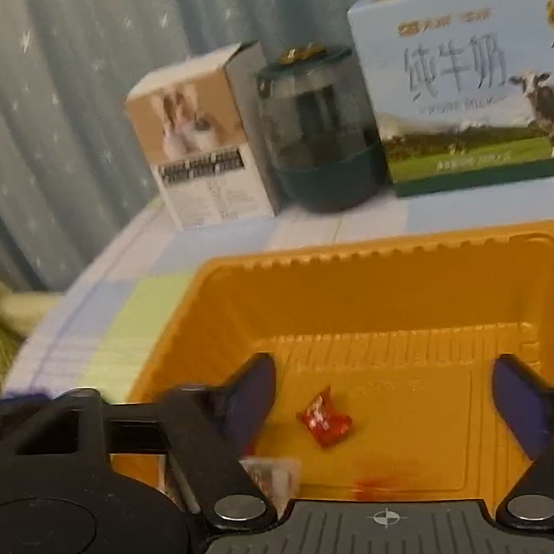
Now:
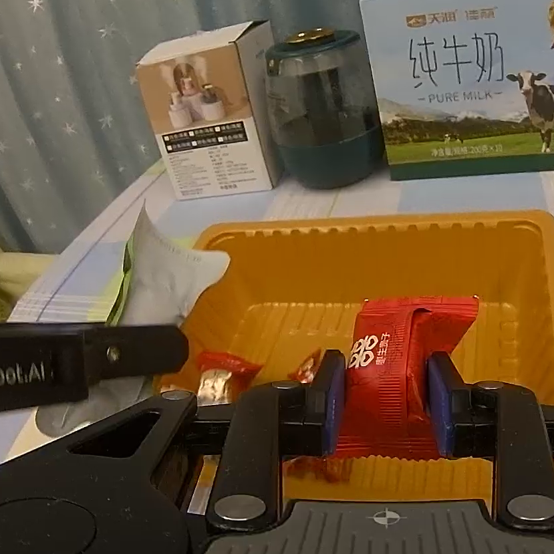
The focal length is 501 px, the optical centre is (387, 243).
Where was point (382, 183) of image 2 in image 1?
[388, 202]
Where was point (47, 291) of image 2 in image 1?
[51, 334]
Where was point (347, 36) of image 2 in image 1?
[339, 51]
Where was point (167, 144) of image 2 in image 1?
[164, 177]
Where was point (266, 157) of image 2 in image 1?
[265, 183]
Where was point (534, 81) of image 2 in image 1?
[538, 82]
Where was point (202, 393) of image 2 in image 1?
hidden
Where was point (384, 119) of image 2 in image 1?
[384, 135]
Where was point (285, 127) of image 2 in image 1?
[282, 151]
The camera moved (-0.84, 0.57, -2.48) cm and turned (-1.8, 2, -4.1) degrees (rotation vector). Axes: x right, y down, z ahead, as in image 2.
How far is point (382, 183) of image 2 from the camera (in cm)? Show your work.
In image 1: (388, 202)
Lens distortion: small
With the camera's turn undone = (388, 202) rotated by (1.8, -2, 4.1) degrees = (374, 186)
Parallax in x = 374 − 382 = -8 px, too small to triangulate
Estimated depth ≈ 54.8 cm
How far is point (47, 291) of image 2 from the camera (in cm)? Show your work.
In image 1: (51, 334)
Lens distortion: too large to triangulate
Estimated depth ≈ 47.5 cm
